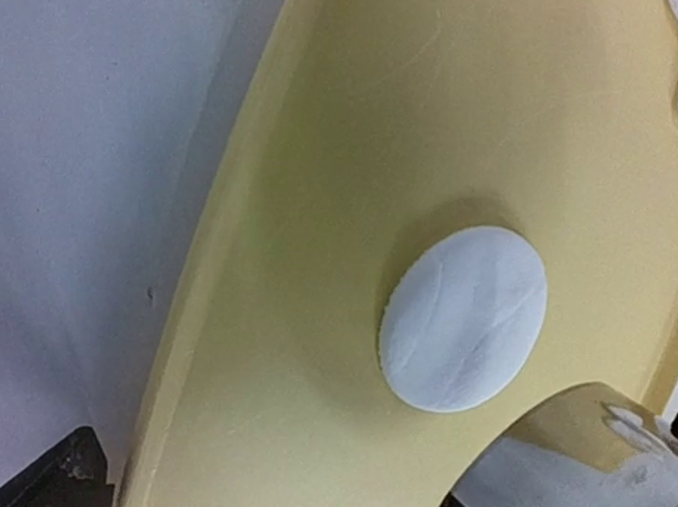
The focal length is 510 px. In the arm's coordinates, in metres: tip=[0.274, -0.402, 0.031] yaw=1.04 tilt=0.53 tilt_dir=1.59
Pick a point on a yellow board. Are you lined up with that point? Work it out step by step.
Yellow board: at (306, 303)
Where the gripper would land: (279, 404)
Gap right in the picture ≈ 0.007 m
Gap up in the picture ≈ 0.025 m
Picture right, in the arm's axes = (cos(yaw), sin(yaw)) = (cos(1.04), sin(1.04)) = (0.506, 0.862)
Picture up, in the arm's axes = (-sin(yaw), cos(yaw)) = (-0.862, 0.506)
Move = gap right · picture right + gap up · picture up = 0.007 · (0.506, 0.862) + 0.025 · (-0.862, 0.506) = (-0.018, 0.019) m
Target = tip + move = (0.274, -0.402) + (-0.018, 0.019) = (0.256, -0.383) m
Distance to move = √((-0.018)² + 0.019²) = 0.026 m
Lined up (within 0.02 m)? 0.026 ≥ 0.02, so no
